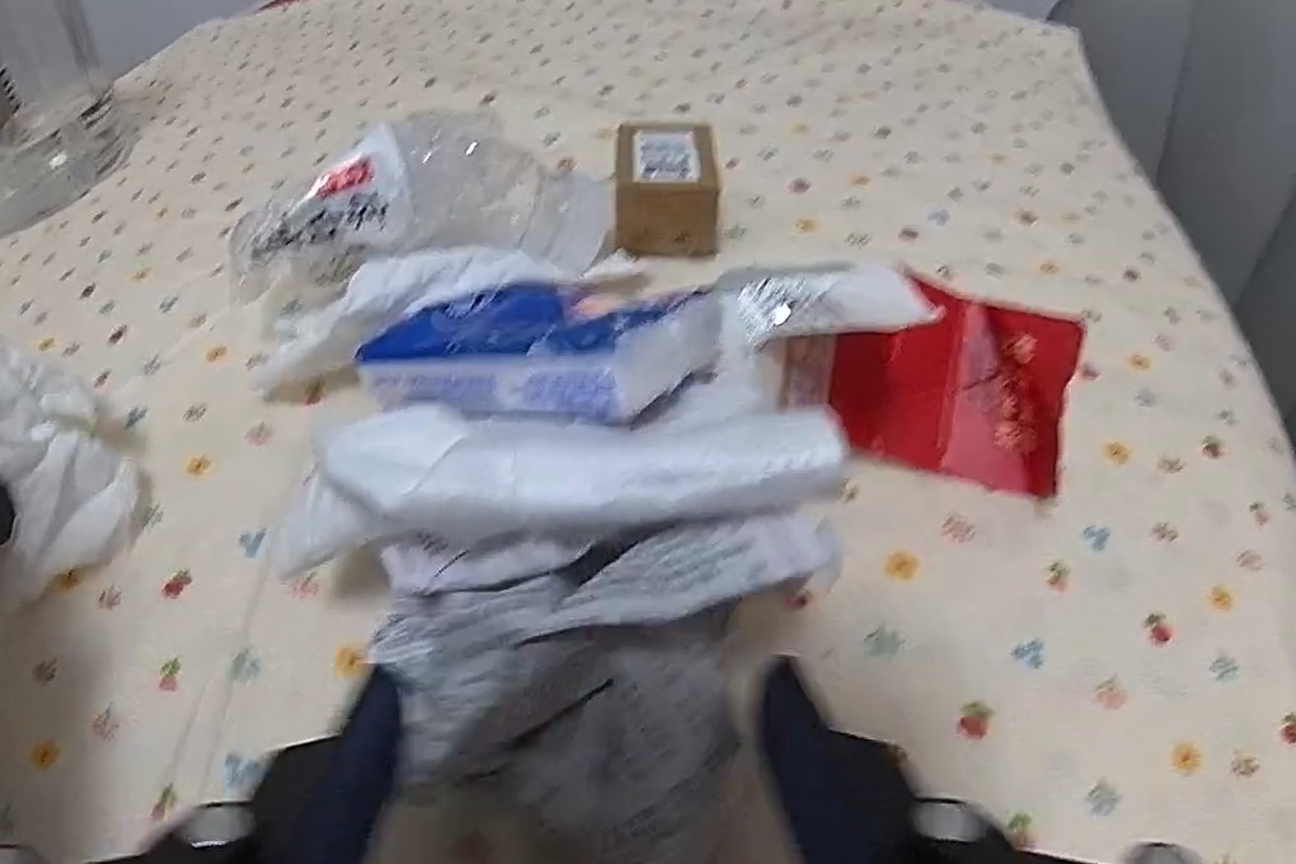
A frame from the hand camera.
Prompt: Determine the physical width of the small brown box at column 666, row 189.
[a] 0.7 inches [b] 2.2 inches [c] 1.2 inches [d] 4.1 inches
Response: c

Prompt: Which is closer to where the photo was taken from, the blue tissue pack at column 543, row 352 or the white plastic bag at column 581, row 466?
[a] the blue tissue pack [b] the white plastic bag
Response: b

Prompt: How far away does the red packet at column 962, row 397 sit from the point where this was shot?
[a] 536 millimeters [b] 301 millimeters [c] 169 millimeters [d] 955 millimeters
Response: c

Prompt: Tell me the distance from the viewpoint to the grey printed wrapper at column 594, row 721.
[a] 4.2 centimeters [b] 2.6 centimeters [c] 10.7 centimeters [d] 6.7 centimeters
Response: c

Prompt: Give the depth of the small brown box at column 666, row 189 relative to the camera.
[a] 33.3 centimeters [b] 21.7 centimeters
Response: b

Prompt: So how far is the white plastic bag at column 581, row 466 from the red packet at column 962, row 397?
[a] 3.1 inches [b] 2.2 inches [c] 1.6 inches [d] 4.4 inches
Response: d

